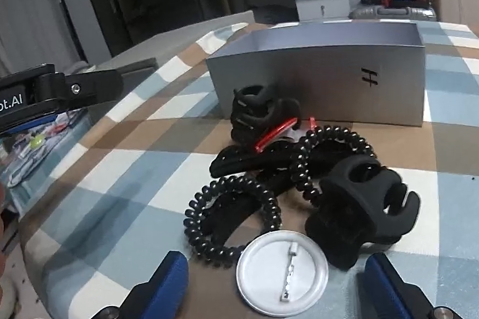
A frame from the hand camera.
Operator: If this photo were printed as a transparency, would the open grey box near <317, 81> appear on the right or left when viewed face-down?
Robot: left
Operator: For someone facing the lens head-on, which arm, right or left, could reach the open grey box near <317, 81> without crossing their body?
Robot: left
